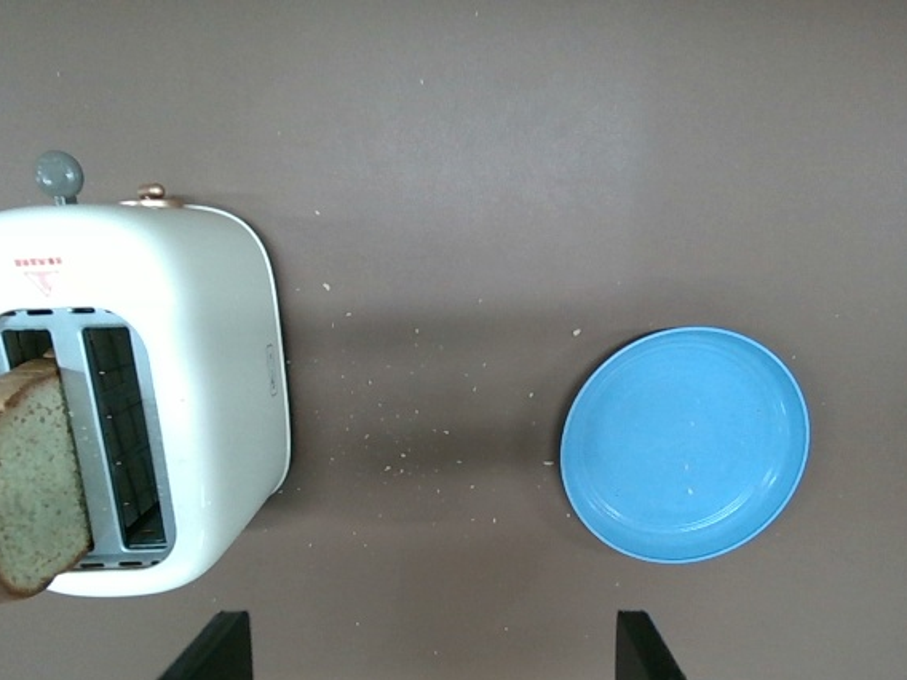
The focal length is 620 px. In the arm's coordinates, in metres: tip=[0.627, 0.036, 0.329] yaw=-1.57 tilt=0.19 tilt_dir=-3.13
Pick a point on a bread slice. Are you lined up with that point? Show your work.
Bread slice: pixel (24, 522)
Spot straight below the gripper: (460, 350)
Error right in the picture ~ -0.210 m
Error up in the picture ~ -0.036 m
Picture right, in the arm's axes = (cos(yaw), sin(yaw)) = (cos(-1.57), sin(-1.57)) = (0.001, -1.000)
Picture up, in the arm's axes = (-sin(yaw), cos(yaw)) = (1.000, 0.001)
Move = error right * picture right + error up * picture up = -0.210 * (0.001, -1.000) + (-0.036) * (1.000, 0.001) = (-0.036, 0.210) m
New position = tip + move = (0.627, 0.036) + (-0.036, 0.210) = (0.591, 0.246) m
Length of the move = sqrt((-0.036)**2 + 0.210**2) = 0.213 m
Lined up (within 0.02 m)? 0.213 >= 0.02, so no
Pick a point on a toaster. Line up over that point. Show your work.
Toaster: pixel (147, 294)
Spot straight below the gripper: (460, 350)
Error right in the picture ~ -0.154 m
Error up in the picture ~ 0.068 m
Picture right, in the arm's axes = (cos(yaw), sin(yaw)) = (cos(-1.57), sin(-1.57)) = (0.001, -1.000)
Picture up, in the arm's axes = (-sin(yaw), cos(yaw)) = (1.000, 0.001)
Move = error right * picture right + error up * picture up = -0.154 * (0.001, -1.000) + 0.068 * (1.000, 0.001) = (0.068, 0.154) m
New position = tip + move = (0.627, 0.036) + (0.068, 0.154) = (0.695, 0.190) m
Length of the move = sqrt(0.068**2 + 0.154**2) = 0.168 m
Lined up before the move (within 0.02 m)? 0.168 >= 0.02, so no
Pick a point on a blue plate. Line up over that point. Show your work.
Blue plate: pixel (687, 431)
Spot straight below the gripper: (460, 350)
Error right in the picture ~ 0.183 m
Error up in the picture ~ -0.070 m
Picture right, in the arm's axes = (cos(yaw), sin(yaw)) = (cos(-1.57), sin(-1.57)) = (0.001, -1.000)
Picture up, in the arm's axes = (-sin(yaw), cos(yaw)) = (1.000, 0.001)
Move = error right * picture right + error up * picture up = 0.183 * (0.001, -1.000) + (-0.070) * (1.000, 0.001) = (-0.070, -0.183) m
New position = tip + move = (0.627, 0.036) + (-0.070, -0.183) = (0.557, -0.147) m
Length of the move = sqrt((-0.070)**2 + (-0.183)**2) = 0.196 m
Lined up before the move (within 0.02 m)? 0.196 >= 0.02, so no
